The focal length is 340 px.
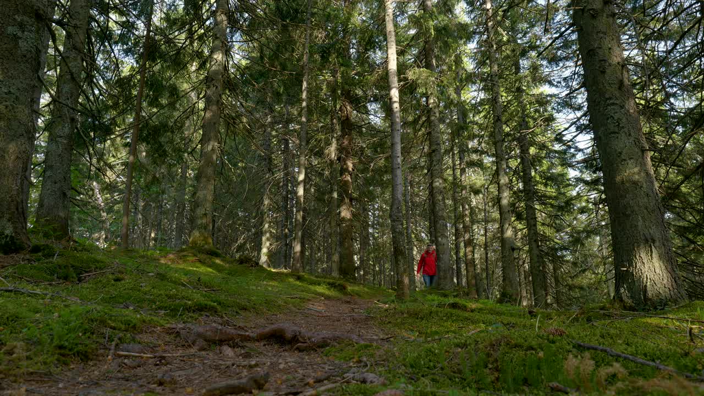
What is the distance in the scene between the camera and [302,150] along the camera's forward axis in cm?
1277

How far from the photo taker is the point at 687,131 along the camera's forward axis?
1064 centimetres

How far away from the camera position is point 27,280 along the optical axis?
13.5ft

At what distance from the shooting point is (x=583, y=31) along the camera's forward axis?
5.58 m

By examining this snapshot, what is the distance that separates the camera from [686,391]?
3.61 feet

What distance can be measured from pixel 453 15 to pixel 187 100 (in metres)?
14.5

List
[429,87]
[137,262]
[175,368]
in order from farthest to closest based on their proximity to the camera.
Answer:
1. [429,87]
2. [137,262]
3. [175,368]

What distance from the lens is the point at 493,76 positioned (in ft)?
37.6

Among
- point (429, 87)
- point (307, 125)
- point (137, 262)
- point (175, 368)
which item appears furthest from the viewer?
point (307, 125)

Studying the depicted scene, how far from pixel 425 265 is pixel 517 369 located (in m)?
12.0

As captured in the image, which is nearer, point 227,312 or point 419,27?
point 227,312

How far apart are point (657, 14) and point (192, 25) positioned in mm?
11750

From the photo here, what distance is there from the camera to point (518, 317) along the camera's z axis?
4.65 meters

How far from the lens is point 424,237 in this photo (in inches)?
1289

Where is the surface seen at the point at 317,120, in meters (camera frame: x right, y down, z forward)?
(-1.54, -3.49, 15.27)

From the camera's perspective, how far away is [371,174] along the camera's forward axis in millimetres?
16703

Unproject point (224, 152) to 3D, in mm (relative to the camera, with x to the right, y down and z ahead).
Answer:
(-4351, -1569, 11648)

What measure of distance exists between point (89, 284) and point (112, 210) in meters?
32.7

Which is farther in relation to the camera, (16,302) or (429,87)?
(429,87)

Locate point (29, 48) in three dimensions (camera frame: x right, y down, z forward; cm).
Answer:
(-428, -198, 453)

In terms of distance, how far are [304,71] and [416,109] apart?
482 centimetres

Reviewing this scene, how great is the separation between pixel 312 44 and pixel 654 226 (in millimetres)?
12183

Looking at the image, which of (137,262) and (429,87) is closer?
(137,262)
